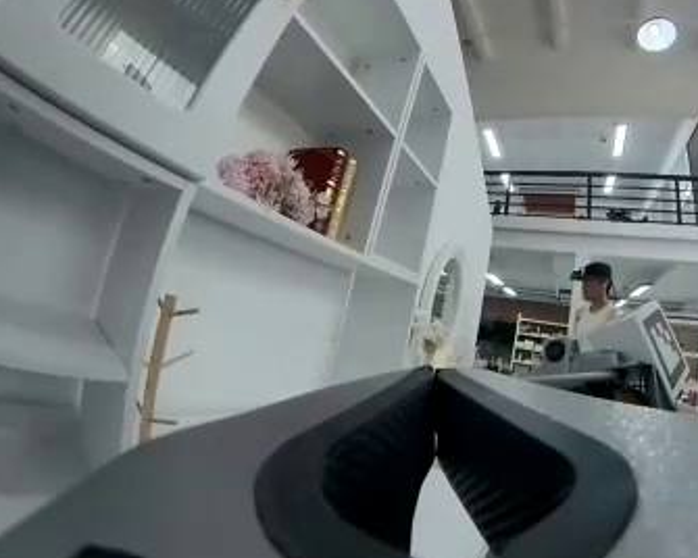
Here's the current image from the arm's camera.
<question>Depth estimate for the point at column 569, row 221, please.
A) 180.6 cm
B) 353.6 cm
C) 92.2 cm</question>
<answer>B</answer>
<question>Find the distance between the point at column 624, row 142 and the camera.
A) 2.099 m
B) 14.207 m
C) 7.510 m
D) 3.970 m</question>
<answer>D</answer>
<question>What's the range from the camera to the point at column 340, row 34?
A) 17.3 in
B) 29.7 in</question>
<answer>B</answer>
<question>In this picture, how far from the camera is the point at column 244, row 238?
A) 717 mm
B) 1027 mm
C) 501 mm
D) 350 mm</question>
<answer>A</answer>
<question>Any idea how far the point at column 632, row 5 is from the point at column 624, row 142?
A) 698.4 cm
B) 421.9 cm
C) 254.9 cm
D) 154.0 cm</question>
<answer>C</answer>
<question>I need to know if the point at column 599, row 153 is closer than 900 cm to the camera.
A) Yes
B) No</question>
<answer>A</answer>
